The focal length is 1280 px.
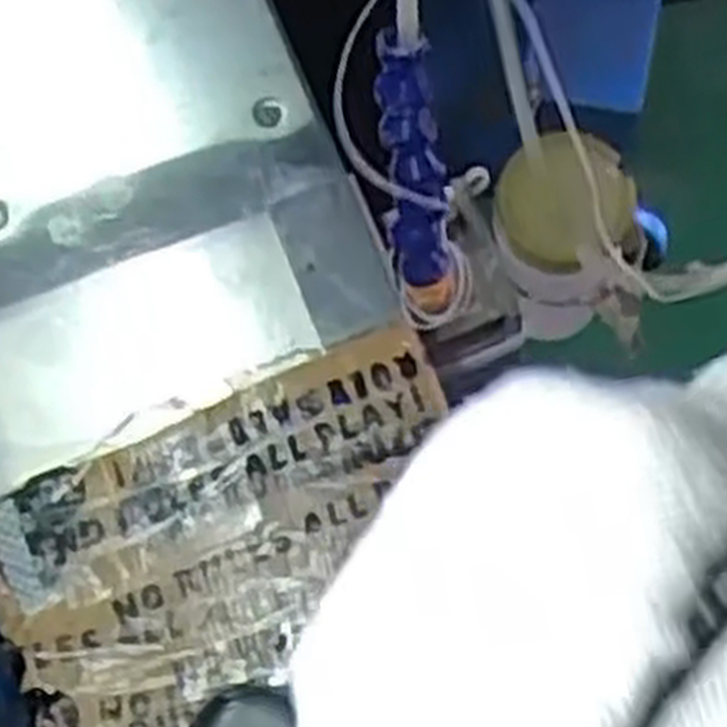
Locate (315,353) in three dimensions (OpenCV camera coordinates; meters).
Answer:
(-0.024, -0.005, 0.655)

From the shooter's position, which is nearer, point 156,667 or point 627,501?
point 627,501

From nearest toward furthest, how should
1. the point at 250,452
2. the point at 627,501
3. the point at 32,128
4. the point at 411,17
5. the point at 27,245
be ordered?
the point at 627,501, the point at 411,17, the point at 250,452, the point at 27,245, the point at 32,128

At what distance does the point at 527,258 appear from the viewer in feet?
2.34

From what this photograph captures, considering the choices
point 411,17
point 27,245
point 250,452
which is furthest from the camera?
point 27,245

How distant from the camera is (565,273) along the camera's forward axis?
72.4cm

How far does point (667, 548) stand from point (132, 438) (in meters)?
0.49

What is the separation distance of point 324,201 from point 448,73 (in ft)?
1.67

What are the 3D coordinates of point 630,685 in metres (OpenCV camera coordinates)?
(0.040, 0.048, 0.188)

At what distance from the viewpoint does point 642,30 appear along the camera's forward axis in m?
1.09

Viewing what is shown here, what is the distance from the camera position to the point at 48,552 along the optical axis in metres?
0.63

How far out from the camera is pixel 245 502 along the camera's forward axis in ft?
2.07

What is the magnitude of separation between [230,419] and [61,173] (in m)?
0.96

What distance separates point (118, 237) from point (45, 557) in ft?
0.59

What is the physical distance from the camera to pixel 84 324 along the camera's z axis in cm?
68.6

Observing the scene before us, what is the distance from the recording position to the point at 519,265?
2.387 ft

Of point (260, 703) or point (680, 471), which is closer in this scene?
point (680, 471)

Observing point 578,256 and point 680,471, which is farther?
point 578,256

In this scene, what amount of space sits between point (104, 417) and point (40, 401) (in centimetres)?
3.4

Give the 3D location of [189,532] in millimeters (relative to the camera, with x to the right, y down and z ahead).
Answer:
(-85, 83, 630)

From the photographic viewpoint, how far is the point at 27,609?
0.62 metres

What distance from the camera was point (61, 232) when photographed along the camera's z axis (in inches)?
27.58
